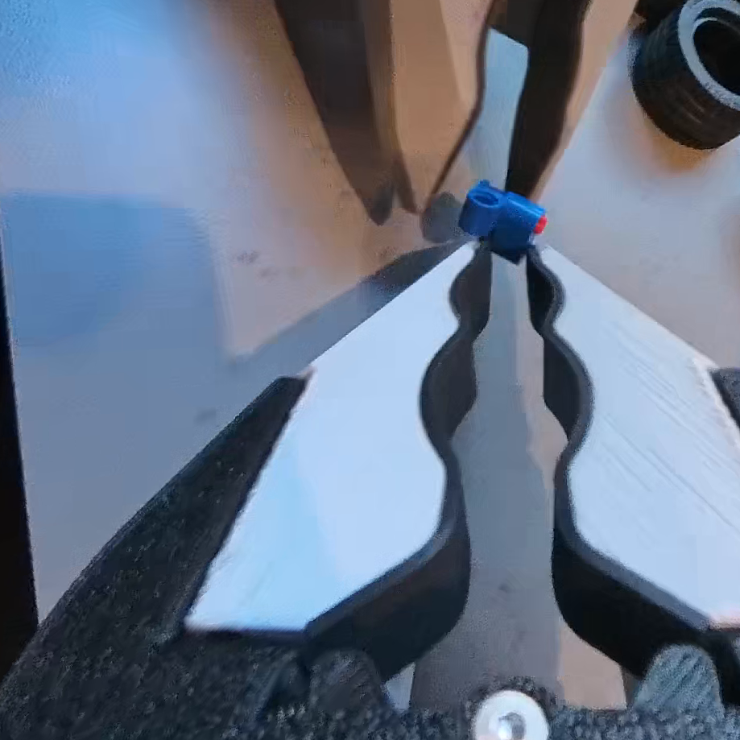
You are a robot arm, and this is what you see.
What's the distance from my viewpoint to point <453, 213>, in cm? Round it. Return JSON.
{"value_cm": 16}
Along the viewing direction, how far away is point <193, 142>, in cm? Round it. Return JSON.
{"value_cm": 15}
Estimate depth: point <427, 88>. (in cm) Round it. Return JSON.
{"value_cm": 12}
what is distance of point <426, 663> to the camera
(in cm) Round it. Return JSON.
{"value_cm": 14}
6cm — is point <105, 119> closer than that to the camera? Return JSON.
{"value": false}
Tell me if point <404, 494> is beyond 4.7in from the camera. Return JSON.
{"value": false}
